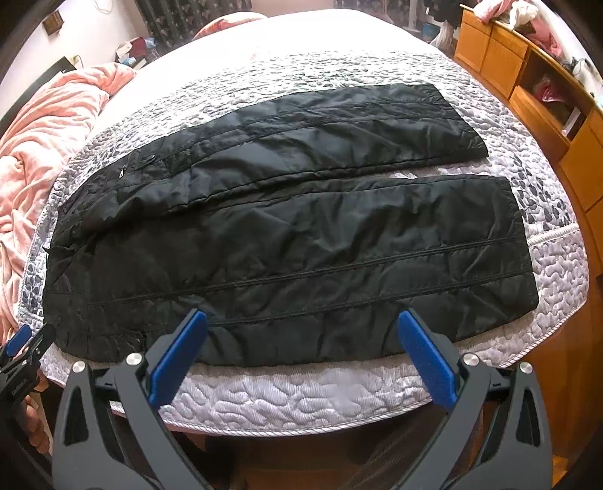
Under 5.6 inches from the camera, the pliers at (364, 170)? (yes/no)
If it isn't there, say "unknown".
unknown
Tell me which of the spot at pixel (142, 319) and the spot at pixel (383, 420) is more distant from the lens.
The spot at pixel (142, 319).
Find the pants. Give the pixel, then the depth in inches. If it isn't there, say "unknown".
(301, 245), 10 inches
